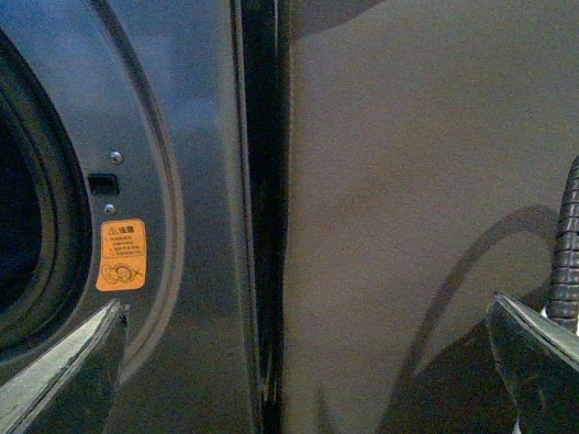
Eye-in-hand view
How far back from the lens is the yellow-orange sticker seen at x=123, y=254 in centimetres? No need to be exact.
Answer: approx. 30 cm
What's the lateral misalignment of the yellow-orange sticker seen at x=123, y=254 relative to the jaws in centimetres? No need to be exact.
Answer: 10 cm left
